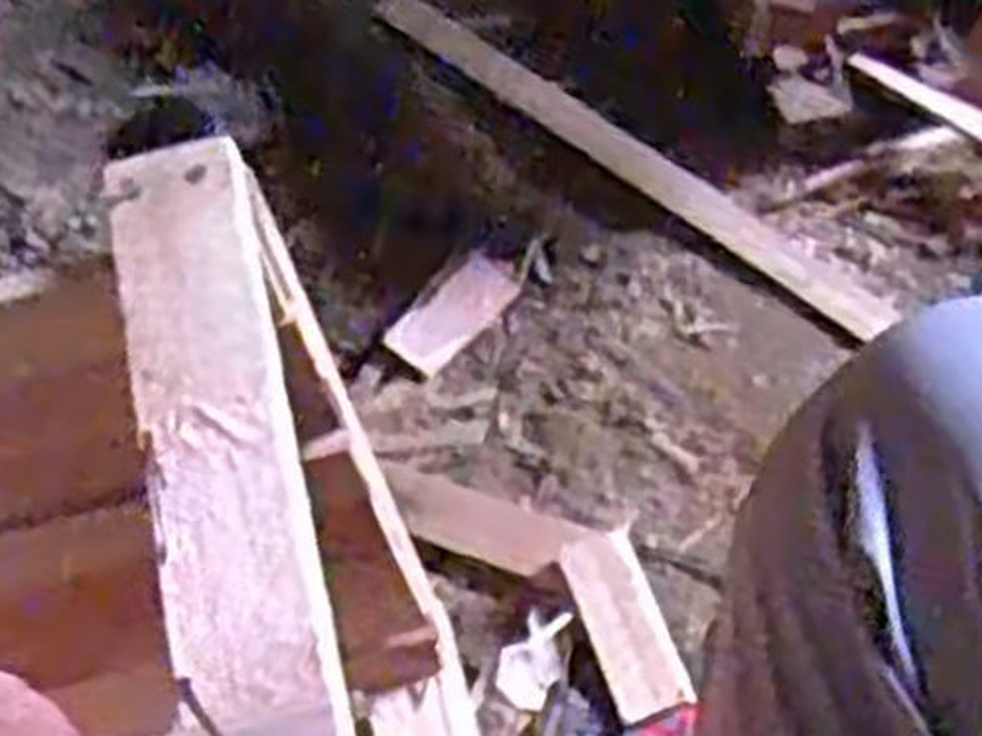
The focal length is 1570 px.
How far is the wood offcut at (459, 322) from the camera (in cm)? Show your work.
Edges: (403, 363), (510, 262)
True size ≈ 8.0 cm
Size in pixels = √((510 - 403)² + (363 - 262)²) = 147 px
Depth = focal length · true size / size in pixels = 1570 · 8.0 / 147 = 85.4 cm
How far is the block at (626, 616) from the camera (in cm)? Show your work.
Edges: (589, 533), (661, 712)
True size ≈ 9.2 cm
Size in pixels = √((661 - 589)² + (712 - 533)²) = 193 px
Depth = focal length · true size / size in pixels = 1570 · 9.2 / 193 = 74.8 cm
